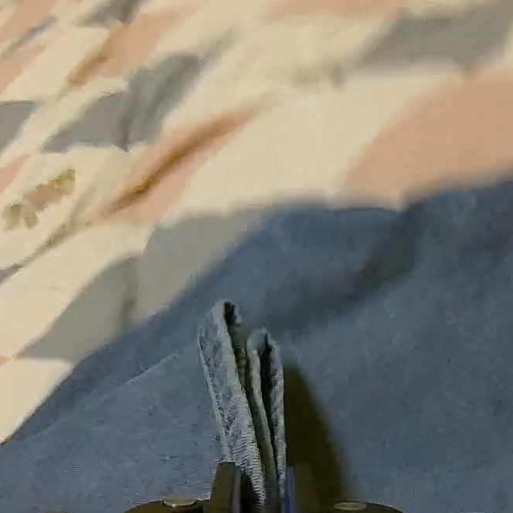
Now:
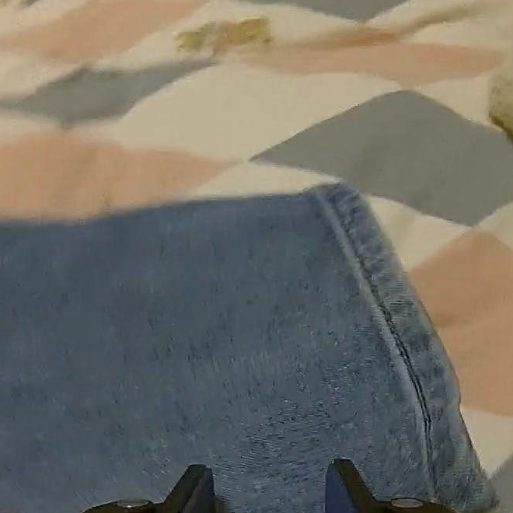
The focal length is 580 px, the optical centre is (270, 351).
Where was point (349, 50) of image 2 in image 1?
out of view
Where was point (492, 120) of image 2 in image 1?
out of view
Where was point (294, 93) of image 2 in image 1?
out of view
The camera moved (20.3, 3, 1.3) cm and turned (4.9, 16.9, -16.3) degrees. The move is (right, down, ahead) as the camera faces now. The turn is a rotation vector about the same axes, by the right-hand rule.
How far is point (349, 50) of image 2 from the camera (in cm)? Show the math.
In image 1: out of view, so can't triangulate
Estimated depth: about 40.8 cm
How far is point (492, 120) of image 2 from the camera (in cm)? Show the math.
In image 1: out of view, so can't triangulate
Estimated depth: about 35.5 cm
